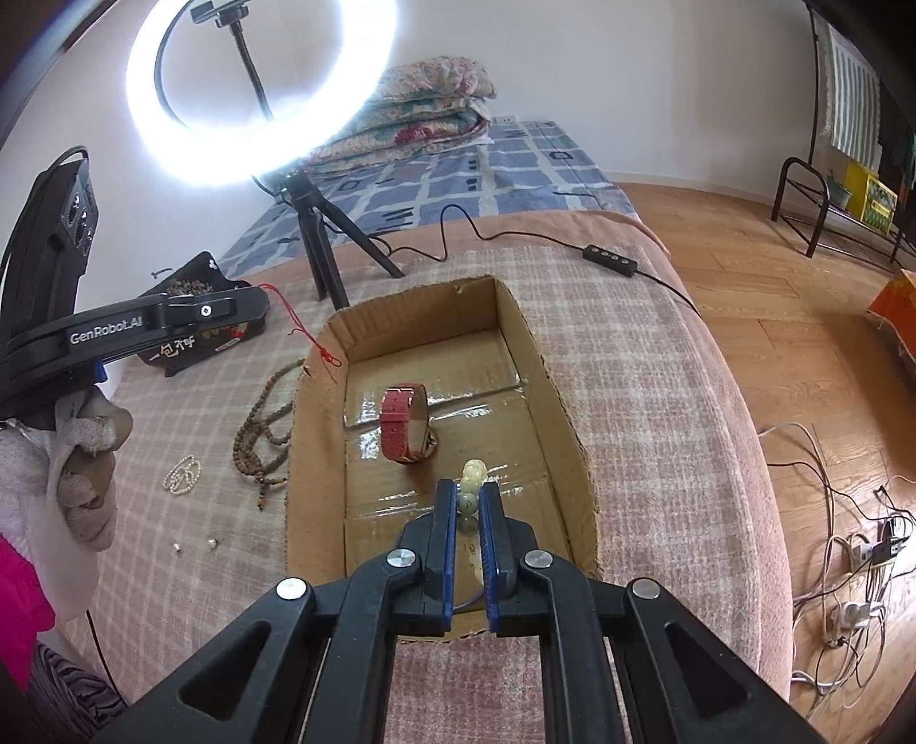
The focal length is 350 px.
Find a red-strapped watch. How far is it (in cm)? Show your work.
Location: (401, 424)
Edges: (395, 386), (413, 463)
Apparent span = √((413 − 395)² + (463 − 386)²) = 79 px
Actual span ≈ 5.4 cm
Distance = focal length × actual span / apparent span = 350 × 5.4 / 79 = 23.9 cm
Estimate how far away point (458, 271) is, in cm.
41.1
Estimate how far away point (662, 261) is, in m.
0.388
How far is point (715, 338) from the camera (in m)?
0.688
